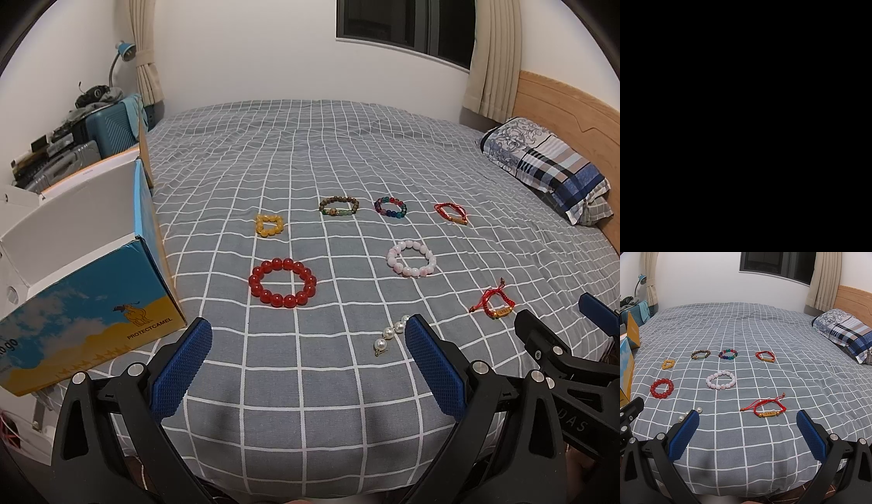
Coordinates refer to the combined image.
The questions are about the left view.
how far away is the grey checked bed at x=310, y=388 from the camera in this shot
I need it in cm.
About 17.7cm.

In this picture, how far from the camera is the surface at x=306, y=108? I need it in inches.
It's 38.4in away.

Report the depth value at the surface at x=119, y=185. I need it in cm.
27.2cm from the camera.

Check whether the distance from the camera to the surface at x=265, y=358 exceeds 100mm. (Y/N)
Y.

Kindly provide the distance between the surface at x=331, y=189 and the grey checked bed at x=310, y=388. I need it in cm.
Around 34.7cm.

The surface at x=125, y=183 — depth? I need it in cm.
I'd estimate 27.7cm.

